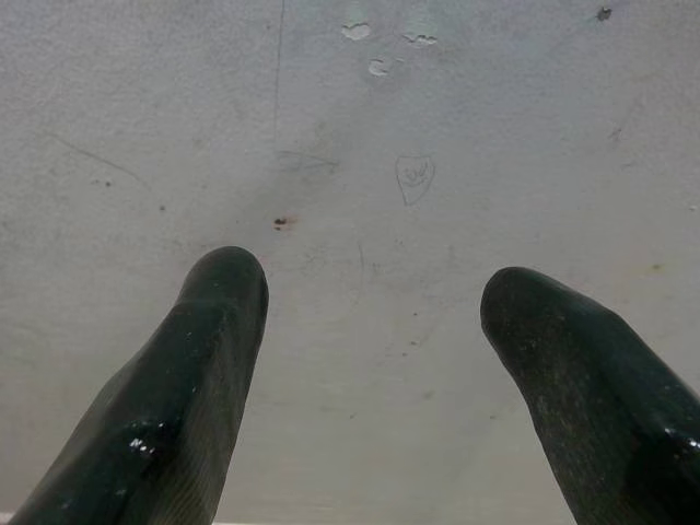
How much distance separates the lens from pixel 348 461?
550mm

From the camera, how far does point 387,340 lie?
0.435 meters

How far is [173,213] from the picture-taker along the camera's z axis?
1.137ft

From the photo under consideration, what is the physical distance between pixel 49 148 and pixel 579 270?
0.431 meters

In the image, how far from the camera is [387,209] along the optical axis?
353 mm

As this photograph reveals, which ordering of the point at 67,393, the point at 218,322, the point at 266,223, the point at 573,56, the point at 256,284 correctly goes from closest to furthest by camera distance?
the point at 218,322 → the point at 256,284 → the point at 573,56 → the point at 266,223 → the point at 67,393

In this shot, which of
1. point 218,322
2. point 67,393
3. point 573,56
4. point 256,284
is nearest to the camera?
point 218,322

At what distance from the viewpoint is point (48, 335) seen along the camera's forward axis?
0.410 metres

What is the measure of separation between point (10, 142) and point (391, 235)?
0.929 feet

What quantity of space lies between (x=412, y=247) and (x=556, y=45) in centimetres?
17.6

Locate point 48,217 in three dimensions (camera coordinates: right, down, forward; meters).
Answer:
(-0.237, -0.034, 0.343)

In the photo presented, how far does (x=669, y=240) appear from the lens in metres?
0.378

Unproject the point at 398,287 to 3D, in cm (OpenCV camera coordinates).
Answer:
(4.0, 2.3, 39.9)

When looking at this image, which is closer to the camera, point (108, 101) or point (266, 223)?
point (108, 101)

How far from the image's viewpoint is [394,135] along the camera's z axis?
0.316 meters

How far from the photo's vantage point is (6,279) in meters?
0.374

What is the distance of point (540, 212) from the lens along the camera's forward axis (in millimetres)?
358

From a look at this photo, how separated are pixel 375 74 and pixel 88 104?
0.193 m

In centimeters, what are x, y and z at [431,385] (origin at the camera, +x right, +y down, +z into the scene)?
(8.2, 13.2, 47.5)

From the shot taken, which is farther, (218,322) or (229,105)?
(229,105)

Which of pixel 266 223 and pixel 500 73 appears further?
pixel 266 223

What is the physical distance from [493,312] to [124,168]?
0.306 m

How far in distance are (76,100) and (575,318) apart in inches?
13.10
